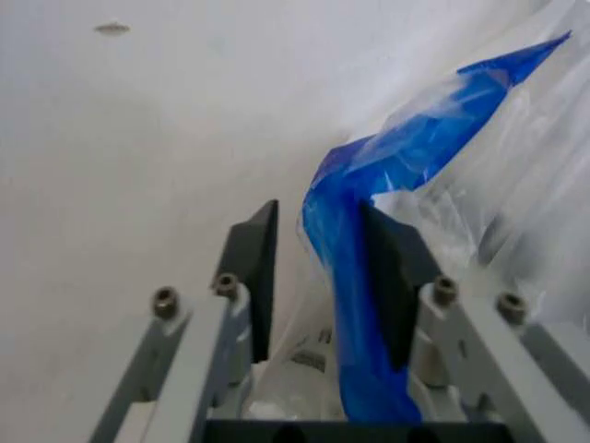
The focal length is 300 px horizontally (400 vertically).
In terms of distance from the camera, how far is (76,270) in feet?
0.550

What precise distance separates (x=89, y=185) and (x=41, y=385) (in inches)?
4.47

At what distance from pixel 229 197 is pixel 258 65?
0.061m

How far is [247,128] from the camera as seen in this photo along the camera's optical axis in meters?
0.168

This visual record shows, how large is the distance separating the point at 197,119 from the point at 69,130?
57 millimetres

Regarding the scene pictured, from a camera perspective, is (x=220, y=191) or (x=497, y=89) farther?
(x=220, y=191)

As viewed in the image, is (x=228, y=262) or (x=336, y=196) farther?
(x=336, y=196)

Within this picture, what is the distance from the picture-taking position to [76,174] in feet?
0.478

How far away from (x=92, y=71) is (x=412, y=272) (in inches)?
5.69

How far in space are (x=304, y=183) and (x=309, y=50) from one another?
0.063m

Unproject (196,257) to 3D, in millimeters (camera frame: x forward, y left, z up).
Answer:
(193, 62, -17)

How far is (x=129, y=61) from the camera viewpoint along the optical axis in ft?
0.437

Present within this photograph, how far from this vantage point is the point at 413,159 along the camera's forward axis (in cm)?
14.2

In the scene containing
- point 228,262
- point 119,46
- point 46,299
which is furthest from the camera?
point 46,299

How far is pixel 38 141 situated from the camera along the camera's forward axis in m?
0.134

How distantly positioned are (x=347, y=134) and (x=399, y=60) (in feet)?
0.151

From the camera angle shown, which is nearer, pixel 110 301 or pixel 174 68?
pixel 174 68

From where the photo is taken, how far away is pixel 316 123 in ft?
0.601

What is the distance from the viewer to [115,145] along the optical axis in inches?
5.77

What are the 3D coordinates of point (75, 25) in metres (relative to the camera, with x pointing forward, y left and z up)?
(0.121, 0.089, 0.060)

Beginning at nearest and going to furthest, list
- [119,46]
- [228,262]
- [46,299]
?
[228,262] < [119,46] < [46,299]

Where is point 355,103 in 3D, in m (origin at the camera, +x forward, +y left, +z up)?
(0.187, -0.039, 0.056)

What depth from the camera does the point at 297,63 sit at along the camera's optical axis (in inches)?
6.38
